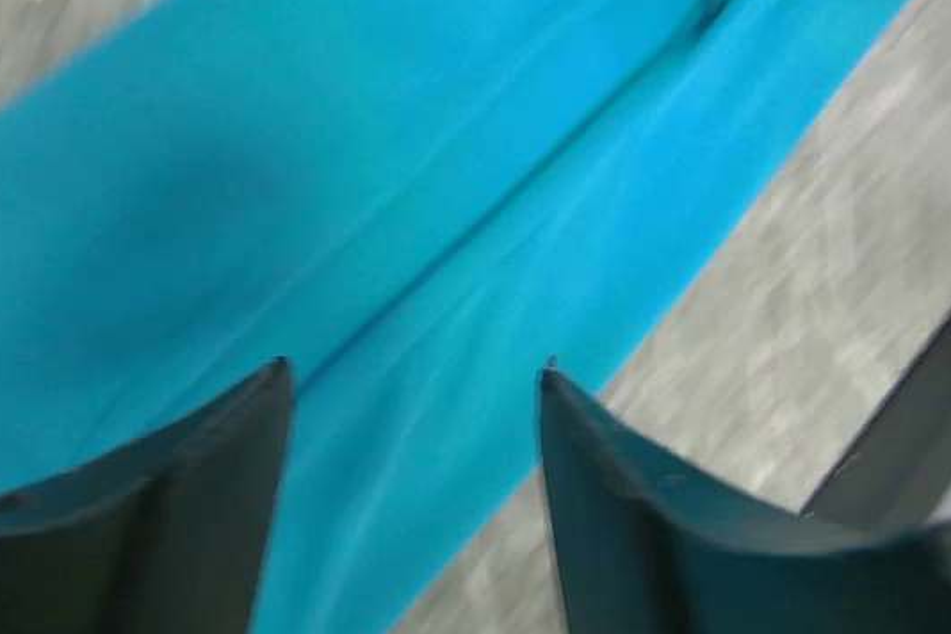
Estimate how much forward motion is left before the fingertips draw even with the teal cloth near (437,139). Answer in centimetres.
13.7
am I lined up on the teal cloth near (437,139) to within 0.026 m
no
